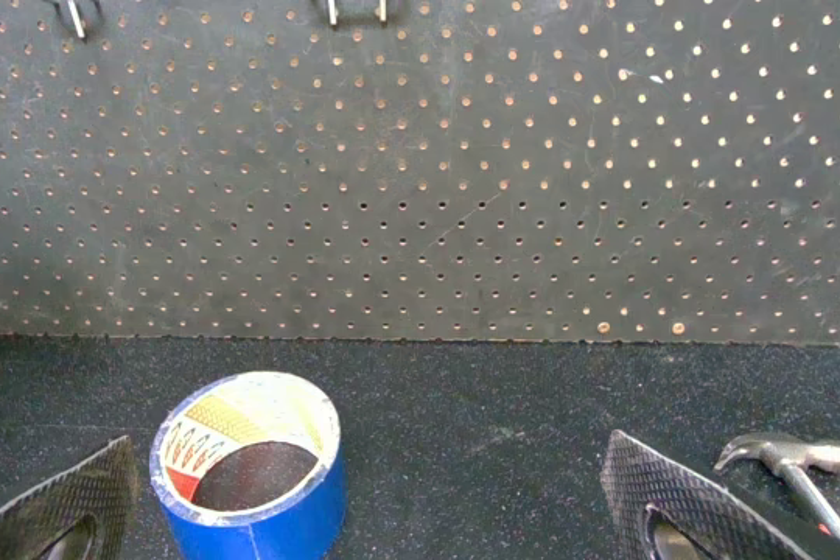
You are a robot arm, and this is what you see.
The side of the gripper that the blue tape roll at [249, 465] is on is the left.
In the wrist camera image, pointing straight at the blue tape roll at [249, 465] requires the gripper to move down.
Measured along the approach axis, the fingertips are short of the blue tape roll at [249, 465] by 130 millimetres.
